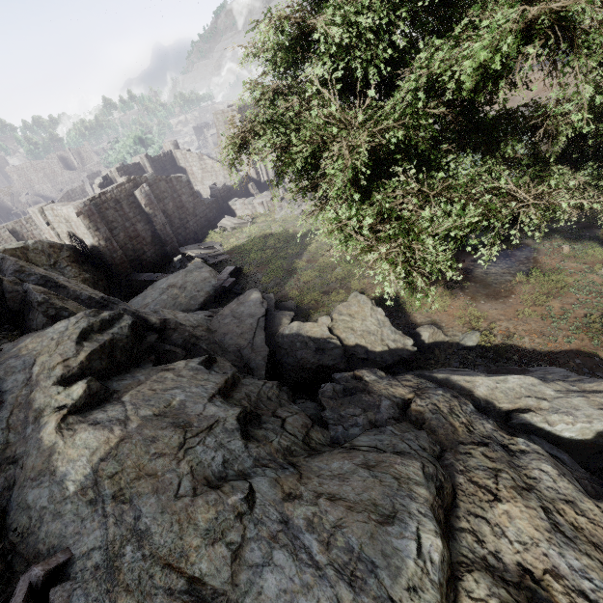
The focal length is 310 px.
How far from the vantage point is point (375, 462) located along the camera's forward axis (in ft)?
14.3

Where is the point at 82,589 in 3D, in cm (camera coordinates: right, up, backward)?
(-246, -324, -342)

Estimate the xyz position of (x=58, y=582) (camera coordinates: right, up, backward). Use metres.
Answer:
(-2.84, -3.28, -3.56)

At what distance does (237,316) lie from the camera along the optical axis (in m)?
14.7

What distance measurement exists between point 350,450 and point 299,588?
1.99 meters

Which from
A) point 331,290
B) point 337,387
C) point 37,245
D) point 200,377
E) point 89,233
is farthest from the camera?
point 89,233

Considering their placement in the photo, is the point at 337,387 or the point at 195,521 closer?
the point at 195,521

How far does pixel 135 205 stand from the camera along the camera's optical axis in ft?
82.1

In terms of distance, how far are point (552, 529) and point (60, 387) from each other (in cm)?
863

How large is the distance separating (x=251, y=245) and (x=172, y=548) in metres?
23.0

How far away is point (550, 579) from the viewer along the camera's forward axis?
11.6ft

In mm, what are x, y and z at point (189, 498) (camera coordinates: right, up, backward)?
(-1454, -2560, -3979)

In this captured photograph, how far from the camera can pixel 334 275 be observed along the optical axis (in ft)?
59.1

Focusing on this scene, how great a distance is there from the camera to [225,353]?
35.7ft

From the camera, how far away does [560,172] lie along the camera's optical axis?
1074cm

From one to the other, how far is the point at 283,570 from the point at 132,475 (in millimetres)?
2572

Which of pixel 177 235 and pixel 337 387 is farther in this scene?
pixel 177 235

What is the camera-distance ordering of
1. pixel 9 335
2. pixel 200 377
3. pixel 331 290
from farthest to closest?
pixel 331 290, pixel 9 335, pixel 200 377

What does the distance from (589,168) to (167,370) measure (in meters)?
14.7

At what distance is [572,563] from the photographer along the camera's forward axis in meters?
3.67

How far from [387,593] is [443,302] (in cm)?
1239

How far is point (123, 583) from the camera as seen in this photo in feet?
11.0

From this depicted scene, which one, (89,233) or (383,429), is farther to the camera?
(89,233)
